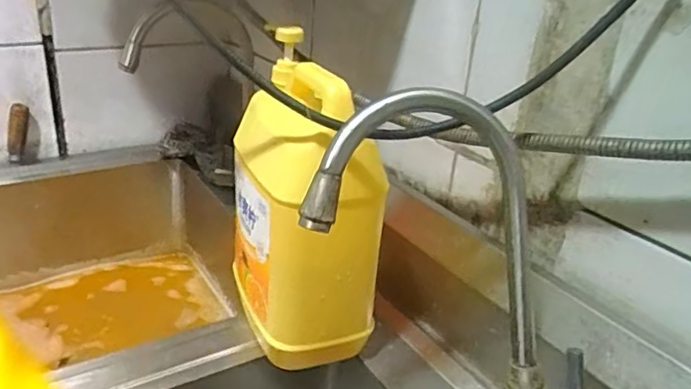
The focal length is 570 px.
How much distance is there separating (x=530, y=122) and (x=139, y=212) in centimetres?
83.2

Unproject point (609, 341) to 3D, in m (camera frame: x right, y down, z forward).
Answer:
(0.212, 0.118, 0.481)

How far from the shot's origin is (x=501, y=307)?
0.555 m

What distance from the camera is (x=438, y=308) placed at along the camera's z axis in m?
0.657

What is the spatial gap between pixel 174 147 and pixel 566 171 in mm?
724

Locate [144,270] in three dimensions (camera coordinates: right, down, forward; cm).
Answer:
(-39.6, 14.9, 110.7)

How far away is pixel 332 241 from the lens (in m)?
0.524

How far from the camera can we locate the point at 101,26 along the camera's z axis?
3.151 ft

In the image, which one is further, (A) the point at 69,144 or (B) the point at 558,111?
(A) the point at 69,144

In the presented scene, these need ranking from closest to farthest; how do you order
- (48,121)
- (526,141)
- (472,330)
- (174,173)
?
1. (526,141)
2. (472,330)
3. (48,121)
4. (174,173)

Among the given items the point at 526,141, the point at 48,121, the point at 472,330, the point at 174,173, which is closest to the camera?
the point at 526,141

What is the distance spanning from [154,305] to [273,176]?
0.605m

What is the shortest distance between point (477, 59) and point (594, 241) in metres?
0.274

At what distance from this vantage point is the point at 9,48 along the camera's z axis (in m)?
0.922

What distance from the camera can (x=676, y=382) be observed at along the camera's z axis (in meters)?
0.444

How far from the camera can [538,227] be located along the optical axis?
58.2cm

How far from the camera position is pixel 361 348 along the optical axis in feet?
2.017

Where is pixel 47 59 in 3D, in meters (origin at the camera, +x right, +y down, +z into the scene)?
(-0.534, -0.240, 0.980)

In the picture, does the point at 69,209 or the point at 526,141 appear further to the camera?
the point at 69,209

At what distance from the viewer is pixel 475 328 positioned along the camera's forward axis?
23.67 inches

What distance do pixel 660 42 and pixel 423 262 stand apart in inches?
12.63

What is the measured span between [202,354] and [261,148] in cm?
24.2
